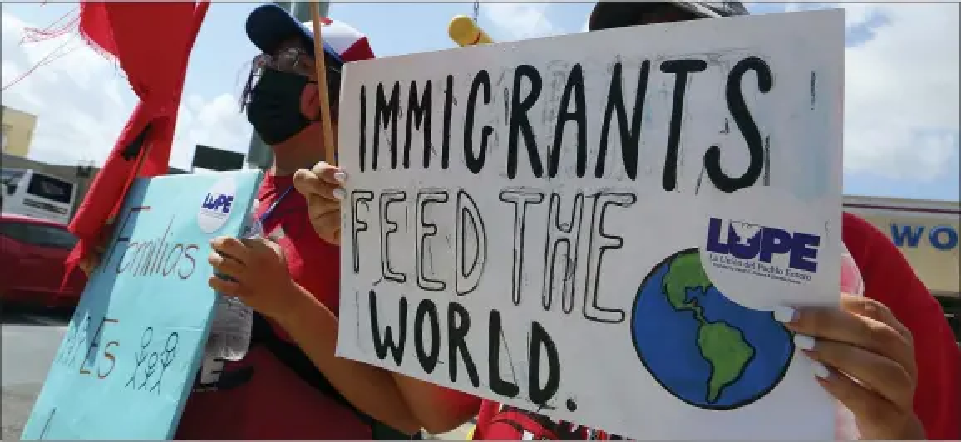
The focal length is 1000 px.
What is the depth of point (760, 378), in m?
0.877
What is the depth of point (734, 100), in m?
0.902
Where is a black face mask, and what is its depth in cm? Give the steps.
Location: (278, 105)
Endpoints: (271, 143), (283, 72)
Size in the image = √((283 − 271)² + (143 − 72)²) = 72 px
Real size ≈ 9.9 cm
Distance = focal length × real size ÷ size in the image = 1000 × 9.9 ÷ 72 = 137.5 cm
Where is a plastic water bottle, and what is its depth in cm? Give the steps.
Location: (233, 313)
Endpoints: (223, 358), (256, 201)
Size in the image = √((256 − 223)² + (358 − 201)²) = 160 px
Real size ≈ 20.0 cm
Distance = focal length × real size ÷ size in the image = 1000 × 20.0 ÷ 160 = 125.0 cm
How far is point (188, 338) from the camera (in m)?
1.214
